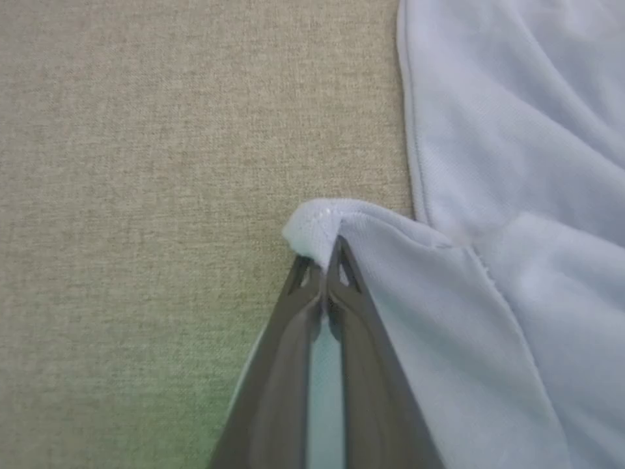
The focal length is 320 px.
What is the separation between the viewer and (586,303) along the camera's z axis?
101 millimetres

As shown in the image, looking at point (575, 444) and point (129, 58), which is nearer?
point (575, 444)

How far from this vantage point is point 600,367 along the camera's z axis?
0.315 ft

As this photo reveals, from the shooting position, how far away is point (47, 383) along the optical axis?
0.105m

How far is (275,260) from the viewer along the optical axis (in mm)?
109

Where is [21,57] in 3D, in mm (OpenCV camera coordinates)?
(-132, -80, 134)

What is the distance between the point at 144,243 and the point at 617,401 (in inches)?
6.39

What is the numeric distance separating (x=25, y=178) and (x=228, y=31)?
0.102 m

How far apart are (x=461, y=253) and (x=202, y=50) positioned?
12.9 centimetres

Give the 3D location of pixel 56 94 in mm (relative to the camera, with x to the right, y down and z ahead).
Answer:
(-108, -59, 128)

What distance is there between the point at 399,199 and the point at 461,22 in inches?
3.50

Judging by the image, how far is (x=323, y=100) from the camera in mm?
122

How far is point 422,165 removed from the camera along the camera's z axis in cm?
11.4

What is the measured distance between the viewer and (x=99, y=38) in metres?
0.134

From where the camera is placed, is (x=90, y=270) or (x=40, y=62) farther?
(x=40, y=62)

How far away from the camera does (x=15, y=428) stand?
103mm
